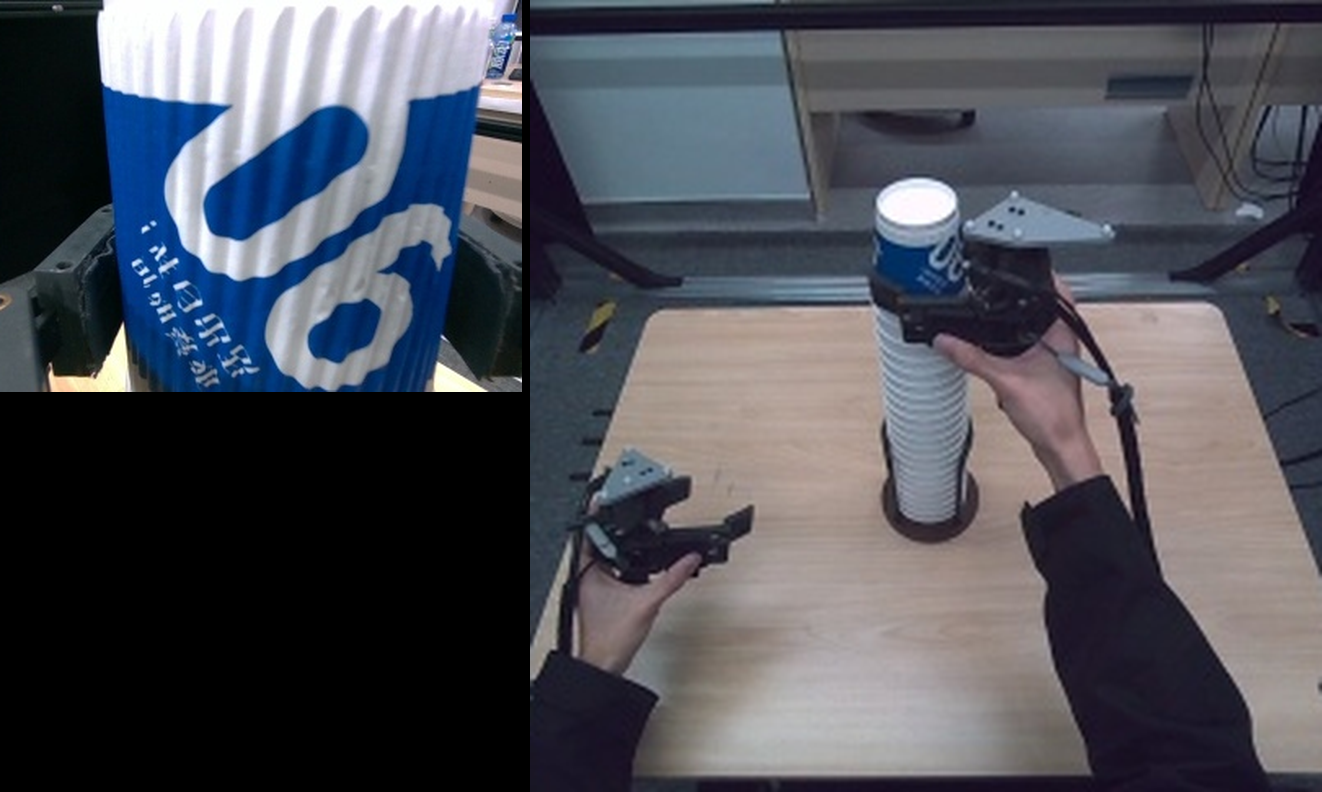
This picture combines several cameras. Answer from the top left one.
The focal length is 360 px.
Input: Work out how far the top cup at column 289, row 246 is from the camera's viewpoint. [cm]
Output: around 5.1 cm
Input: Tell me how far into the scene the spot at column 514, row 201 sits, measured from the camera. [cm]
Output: around 127.1 cm
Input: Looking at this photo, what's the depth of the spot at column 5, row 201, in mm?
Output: around 1151 mm
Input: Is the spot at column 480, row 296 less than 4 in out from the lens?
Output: yes
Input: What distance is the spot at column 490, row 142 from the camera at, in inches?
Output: around 49.7 in
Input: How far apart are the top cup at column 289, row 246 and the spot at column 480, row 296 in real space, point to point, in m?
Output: around 0.045 m
